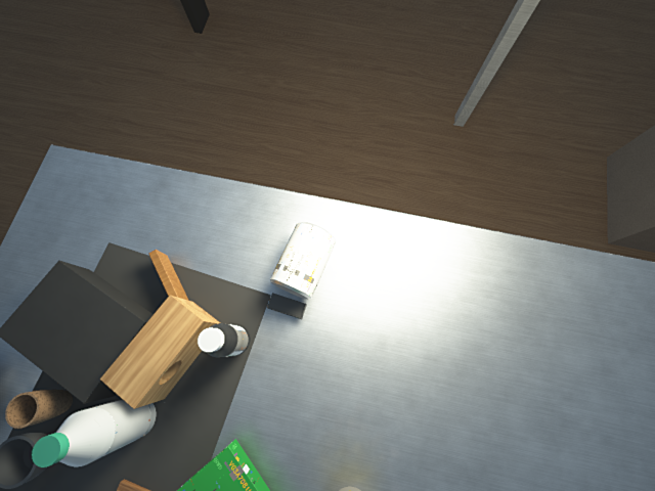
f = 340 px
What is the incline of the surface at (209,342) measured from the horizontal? roughly 0°
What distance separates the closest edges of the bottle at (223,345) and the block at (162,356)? roughly 0.5 inches
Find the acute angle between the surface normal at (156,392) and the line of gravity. roughly 90°
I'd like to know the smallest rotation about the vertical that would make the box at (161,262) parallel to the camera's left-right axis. roughly 59°
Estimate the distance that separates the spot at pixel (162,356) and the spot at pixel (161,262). roughly 6.2 inches
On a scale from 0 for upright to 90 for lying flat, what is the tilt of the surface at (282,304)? roughly 90°
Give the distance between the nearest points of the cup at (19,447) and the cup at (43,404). roughly 0.7 inches
